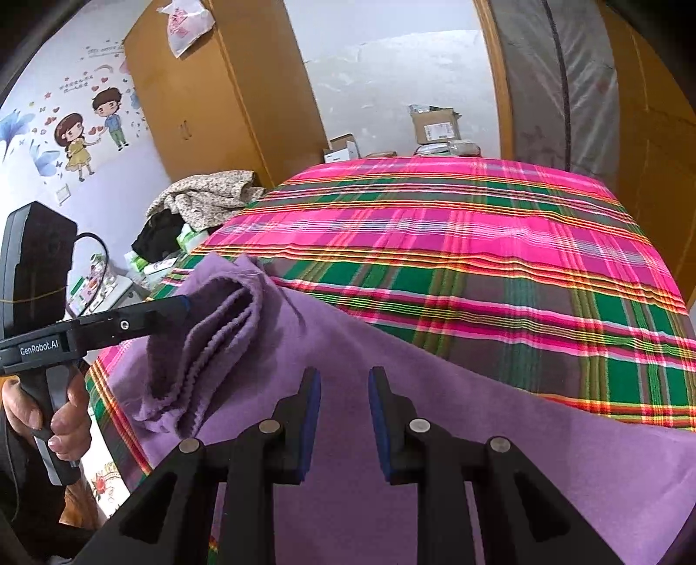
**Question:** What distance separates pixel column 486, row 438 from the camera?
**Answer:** I'd say 115 millimeters.

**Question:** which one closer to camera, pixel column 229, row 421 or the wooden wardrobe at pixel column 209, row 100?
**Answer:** Pixel column 229, row 421 is nearer the lens.

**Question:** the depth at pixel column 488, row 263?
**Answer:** Estimated at 231 millimeters.

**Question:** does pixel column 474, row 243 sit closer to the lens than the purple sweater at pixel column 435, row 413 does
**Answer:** No

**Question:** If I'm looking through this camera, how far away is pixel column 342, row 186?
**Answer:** Pixel column 342, row 186 sits about 481 millimeters away.

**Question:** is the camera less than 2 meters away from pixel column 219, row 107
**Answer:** Yes

